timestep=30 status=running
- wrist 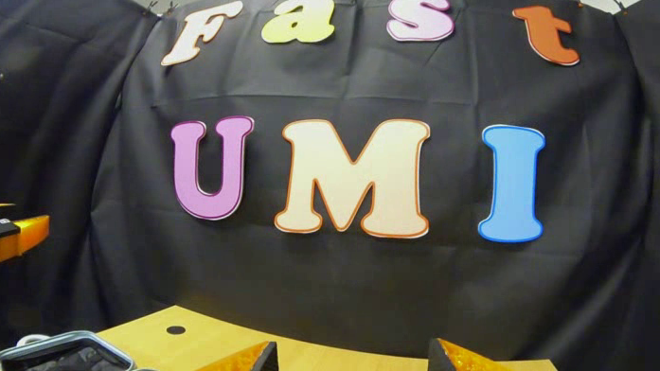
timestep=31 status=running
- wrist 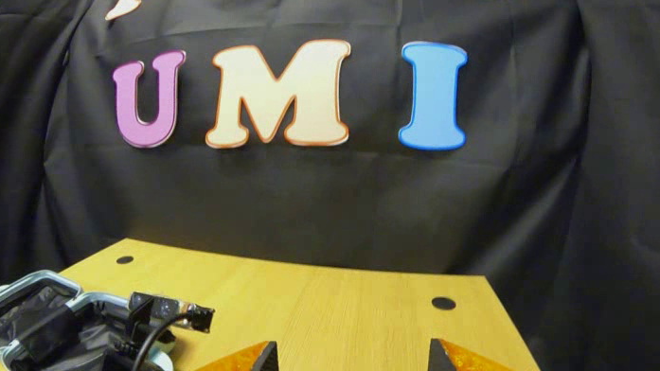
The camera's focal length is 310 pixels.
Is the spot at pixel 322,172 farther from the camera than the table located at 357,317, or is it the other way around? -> the spot at pixel 322,172
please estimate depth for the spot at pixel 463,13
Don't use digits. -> twenty-six inches
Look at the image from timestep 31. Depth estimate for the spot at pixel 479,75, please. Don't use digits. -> twenty-seven inches
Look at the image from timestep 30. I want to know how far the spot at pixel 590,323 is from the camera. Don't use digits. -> twenty inches
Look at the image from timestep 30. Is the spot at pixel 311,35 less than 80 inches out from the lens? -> yes
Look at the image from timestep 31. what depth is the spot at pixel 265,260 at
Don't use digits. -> thirty-two inches
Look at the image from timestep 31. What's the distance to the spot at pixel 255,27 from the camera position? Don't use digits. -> twenty-eight inches
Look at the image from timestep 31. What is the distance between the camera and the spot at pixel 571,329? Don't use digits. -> twenty-three inches
